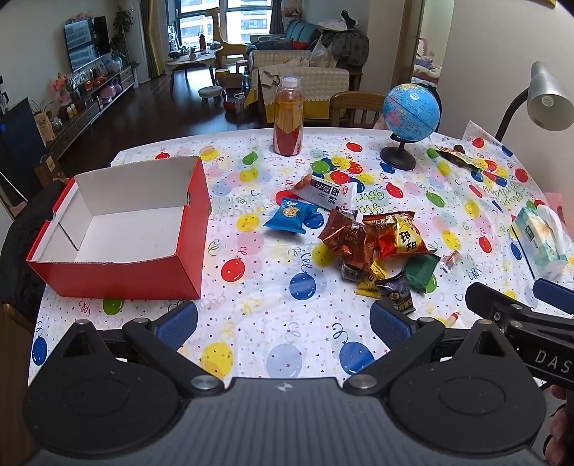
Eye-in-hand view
Query: Depth reading at pixel (x=326, y=100)? Round it.
Result: 190 centimeters
Query: Depth reading at the red box near (x=118, y=276)? Round it.
Result: 30 centimeters
Query: Depth reading at the worktop near (x=251, y=286)? Round it.
Result: 38 centimeters
Query: Depth reading at pixel (x=158, y=32)? Round it.
Result: 317 centimeters
